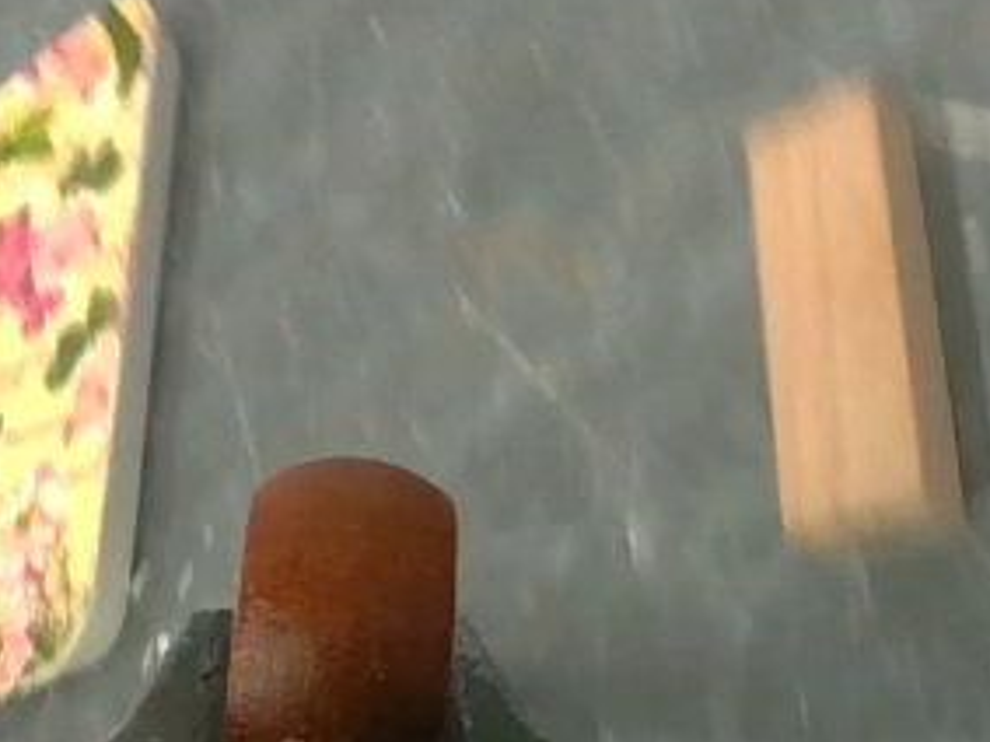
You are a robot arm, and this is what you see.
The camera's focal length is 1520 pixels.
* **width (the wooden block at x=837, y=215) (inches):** 1.0
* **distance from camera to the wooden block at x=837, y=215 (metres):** 0.246
